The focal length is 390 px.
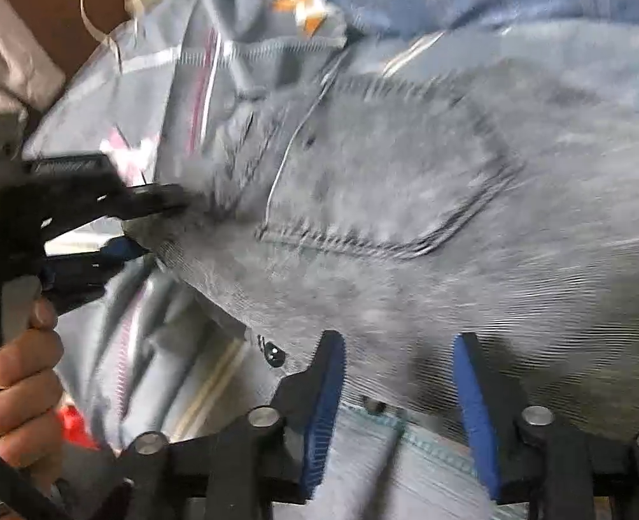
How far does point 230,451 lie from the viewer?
70mm

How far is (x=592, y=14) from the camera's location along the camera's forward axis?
22.1cm

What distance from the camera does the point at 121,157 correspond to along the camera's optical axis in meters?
0.359

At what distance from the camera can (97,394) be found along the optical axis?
286mm

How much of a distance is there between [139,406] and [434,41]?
1.322 feet

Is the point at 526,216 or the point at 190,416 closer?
the point at 526,216

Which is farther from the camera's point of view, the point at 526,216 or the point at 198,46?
the point at 198,46

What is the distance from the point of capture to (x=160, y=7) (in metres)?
0.434

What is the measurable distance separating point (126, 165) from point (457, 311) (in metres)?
0.349

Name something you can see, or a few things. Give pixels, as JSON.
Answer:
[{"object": "grey pants", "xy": [513, 249]}]

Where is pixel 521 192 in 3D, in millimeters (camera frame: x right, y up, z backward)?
(84, 28, -148)

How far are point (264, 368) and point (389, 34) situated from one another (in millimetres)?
354

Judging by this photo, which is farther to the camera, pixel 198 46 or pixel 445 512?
pixel 198 46

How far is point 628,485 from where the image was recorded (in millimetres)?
48

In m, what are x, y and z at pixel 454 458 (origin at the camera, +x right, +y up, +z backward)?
(0.059, -0.095, -0.161)

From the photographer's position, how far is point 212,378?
0.253 m

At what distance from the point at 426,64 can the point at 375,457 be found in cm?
29.9

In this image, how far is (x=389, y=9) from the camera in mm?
353
